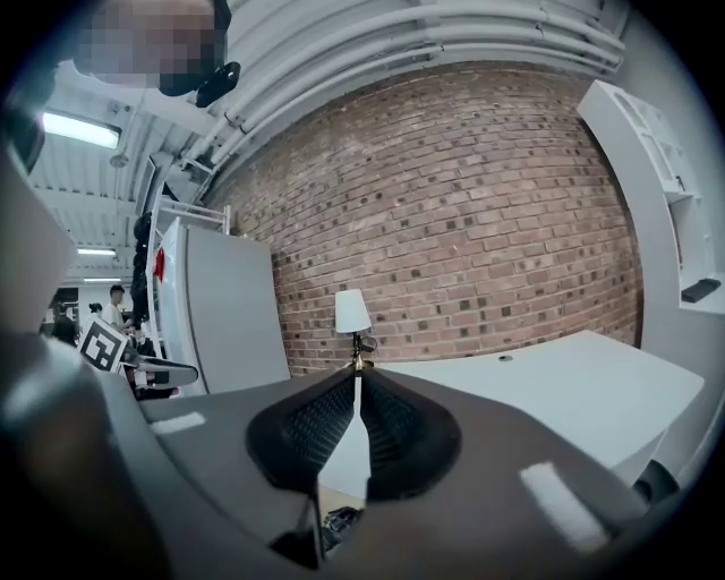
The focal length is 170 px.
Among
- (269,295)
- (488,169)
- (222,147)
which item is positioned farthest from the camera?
(222,147)

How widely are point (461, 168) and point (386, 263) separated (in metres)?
0.584

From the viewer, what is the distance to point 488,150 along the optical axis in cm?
58.3

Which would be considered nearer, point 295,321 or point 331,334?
point 331,334

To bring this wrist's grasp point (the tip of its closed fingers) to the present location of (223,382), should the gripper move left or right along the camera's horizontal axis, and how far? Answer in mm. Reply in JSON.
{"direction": "left", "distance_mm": 589}

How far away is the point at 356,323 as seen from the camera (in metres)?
0.692

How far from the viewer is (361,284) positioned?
835mm

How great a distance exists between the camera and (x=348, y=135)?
85.3 centimetres

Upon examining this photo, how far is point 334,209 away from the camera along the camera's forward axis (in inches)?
34.95

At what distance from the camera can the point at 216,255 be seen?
2.159 ft

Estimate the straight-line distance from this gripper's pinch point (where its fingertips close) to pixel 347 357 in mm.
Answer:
840

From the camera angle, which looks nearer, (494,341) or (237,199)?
(494,341)

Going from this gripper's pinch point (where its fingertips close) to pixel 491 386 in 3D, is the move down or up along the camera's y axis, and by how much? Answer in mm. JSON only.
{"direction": "down", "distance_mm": 275}

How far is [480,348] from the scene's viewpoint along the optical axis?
629 millimetres

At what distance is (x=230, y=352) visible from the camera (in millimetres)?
642

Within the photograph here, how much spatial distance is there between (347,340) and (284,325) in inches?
17.72

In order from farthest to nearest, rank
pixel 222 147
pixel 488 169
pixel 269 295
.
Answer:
1. pixel 222 147
2. pixel 269 295
3. pixel 488 169

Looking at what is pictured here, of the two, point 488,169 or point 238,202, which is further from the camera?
point 238,202

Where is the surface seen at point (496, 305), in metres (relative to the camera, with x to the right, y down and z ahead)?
(0.581, 0.097, 0.610)

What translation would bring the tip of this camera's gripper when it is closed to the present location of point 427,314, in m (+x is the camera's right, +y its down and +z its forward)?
(0.308, 0.088, 0.614)

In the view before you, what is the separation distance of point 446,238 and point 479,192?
272 mm

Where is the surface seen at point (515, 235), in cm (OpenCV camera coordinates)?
(67.1, -20.4, 57.1)

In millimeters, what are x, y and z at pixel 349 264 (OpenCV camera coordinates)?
(-51, -91, 860)

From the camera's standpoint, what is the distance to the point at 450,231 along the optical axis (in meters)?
0.681

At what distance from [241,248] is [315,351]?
70.7cm

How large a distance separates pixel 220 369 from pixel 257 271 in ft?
1.765

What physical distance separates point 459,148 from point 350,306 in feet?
3.010
